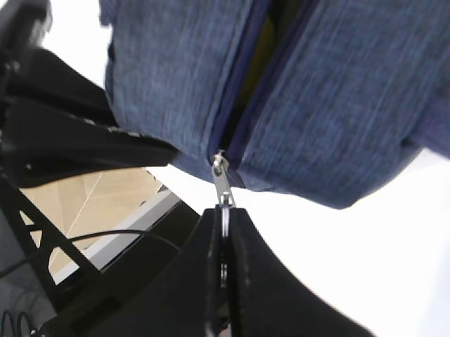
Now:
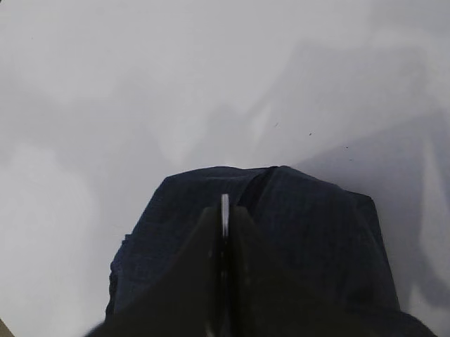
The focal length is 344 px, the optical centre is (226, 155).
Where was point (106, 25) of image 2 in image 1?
out of view
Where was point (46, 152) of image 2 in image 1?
out of view
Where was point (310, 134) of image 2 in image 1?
out of view
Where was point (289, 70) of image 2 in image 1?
out of view
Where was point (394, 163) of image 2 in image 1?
out of view
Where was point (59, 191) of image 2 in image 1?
out of view
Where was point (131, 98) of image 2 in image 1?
out of view
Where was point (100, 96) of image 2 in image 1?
out of view
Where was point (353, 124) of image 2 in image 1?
out of view
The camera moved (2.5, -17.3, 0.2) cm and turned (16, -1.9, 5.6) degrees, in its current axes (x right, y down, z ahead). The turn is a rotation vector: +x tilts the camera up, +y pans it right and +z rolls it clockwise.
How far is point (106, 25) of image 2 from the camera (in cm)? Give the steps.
Same point in image 1: out of view, so can't triangulate
Depth by eye: about 47.6 cm
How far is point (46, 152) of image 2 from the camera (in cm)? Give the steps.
Same point in image 1: out of view, so can't triangulate
Depth by eye: about 48.0 cm
